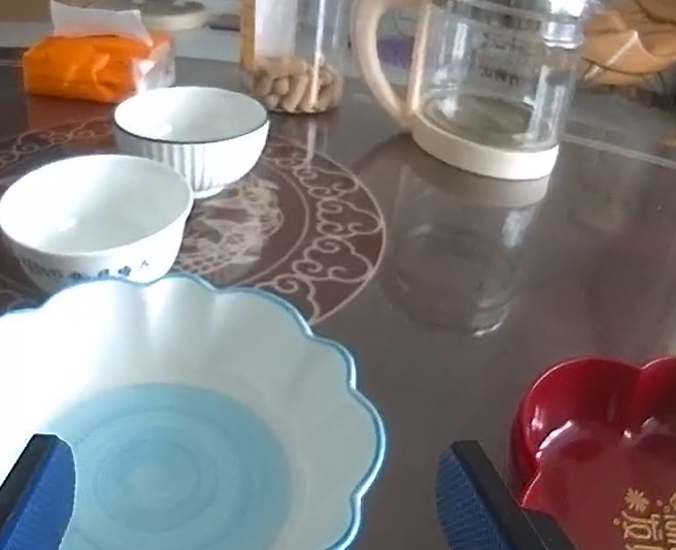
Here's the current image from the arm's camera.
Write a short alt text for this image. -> Bowls, dishes and a clear pitcher on a dark patterned table, seen from a gripper camera.
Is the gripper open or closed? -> The gripper is open.
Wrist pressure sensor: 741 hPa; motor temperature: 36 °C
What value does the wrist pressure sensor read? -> 741 hPa
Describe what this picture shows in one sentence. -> A gripper is over a dark, shiny table holding a scalloped blue and white dish, two white bowls, a red dish, a clear pitcher, a jar and an orange tissue pack.
Looking at this photo, what's the depth of the orange tissue pack seen at (97, 67)? Give it in mm. Answer in a sentence. -> The camera is 582 millimetres from the orange tissue pack seen at (97, 67).
